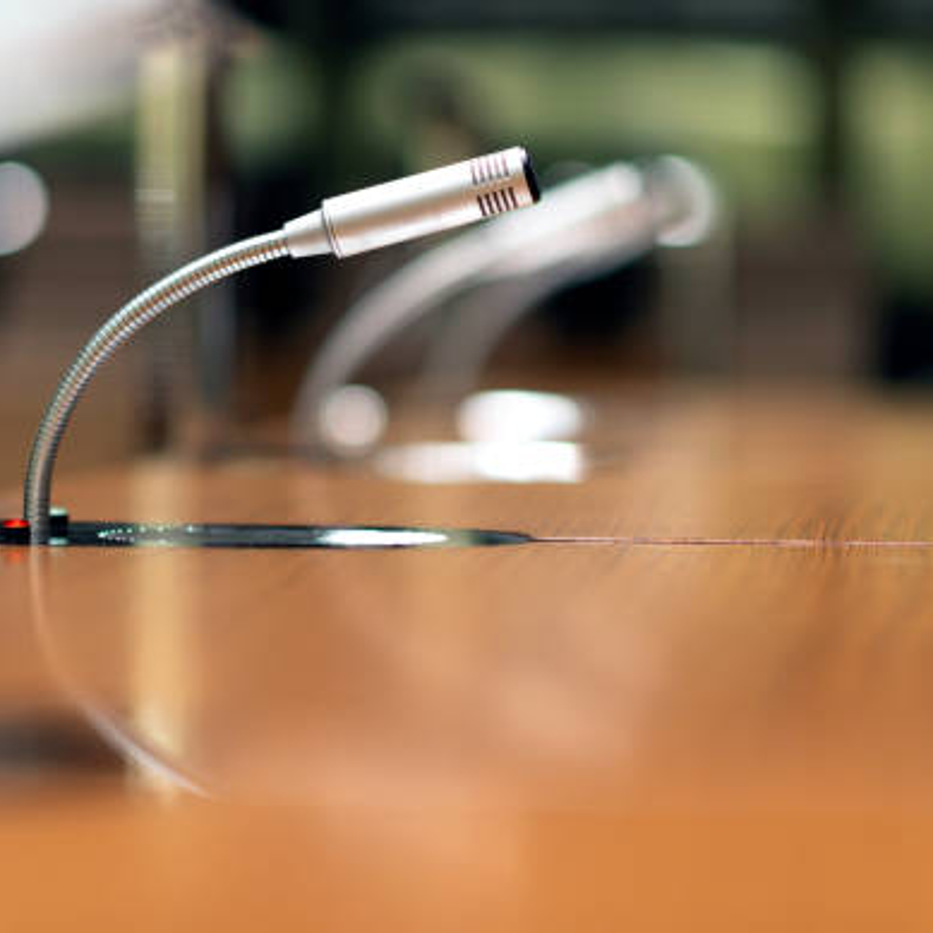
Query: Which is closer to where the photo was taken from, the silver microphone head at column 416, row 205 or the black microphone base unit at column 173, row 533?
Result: The silver microphone head
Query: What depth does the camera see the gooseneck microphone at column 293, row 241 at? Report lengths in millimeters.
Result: Approx. 935 mm
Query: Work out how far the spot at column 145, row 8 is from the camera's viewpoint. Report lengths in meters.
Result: Approx. 1.545 m
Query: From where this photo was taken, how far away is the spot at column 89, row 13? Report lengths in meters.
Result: Approx. 1.554 m
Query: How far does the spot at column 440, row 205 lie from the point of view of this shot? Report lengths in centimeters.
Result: Approx. 90.6 cm
